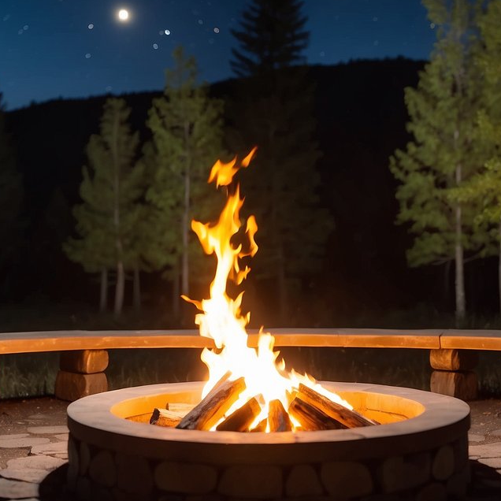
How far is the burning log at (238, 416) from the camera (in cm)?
462.9
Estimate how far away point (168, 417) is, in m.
5.58
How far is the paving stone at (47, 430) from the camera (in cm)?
661.5
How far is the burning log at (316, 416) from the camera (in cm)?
473.0
